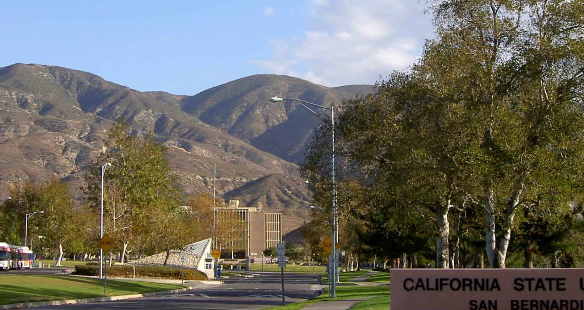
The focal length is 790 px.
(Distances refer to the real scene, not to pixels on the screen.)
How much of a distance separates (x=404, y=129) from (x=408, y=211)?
5379mm

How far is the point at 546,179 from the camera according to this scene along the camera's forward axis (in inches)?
1013

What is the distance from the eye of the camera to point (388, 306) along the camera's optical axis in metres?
26.0

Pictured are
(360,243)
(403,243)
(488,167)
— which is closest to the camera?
(488,167)

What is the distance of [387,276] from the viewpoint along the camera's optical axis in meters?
79.8

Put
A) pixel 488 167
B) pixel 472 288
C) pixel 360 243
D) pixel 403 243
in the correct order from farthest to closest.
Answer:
1. pixel 360 243
2. pixel 403 243
3. pixel 488 167
4. pixel 472 288

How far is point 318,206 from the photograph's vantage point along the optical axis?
1856 inches

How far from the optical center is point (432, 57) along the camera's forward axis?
2791 cm

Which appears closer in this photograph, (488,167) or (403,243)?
(488,167)

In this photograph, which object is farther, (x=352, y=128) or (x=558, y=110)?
(x=352, y=128)

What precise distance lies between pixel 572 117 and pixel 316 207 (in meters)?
33.7

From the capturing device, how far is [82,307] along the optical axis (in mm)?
33226

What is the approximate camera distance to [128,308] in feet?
106

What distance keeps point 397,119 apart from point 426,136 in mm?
4430

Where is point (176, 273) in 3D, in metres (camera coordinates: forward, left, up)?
(64.98, 9.39, -9.69)

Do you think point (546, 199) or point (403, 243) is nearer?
point (546, 199)

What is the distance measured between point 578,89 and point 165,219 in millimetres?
44374

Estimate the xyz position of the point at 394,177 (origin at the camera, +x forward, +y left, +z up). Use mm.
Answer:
(29050, -3796, -836)

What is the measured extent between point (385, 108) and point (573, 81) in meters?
8.85

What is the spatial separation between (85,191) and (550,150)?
162 ft

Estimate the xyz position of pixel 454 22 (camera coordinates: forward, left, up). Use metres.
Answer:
(28.98, -6.03, 4.91)

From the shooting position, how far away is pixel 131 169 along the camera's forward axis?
66430mm

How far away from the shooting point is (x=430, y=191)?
1112 inches
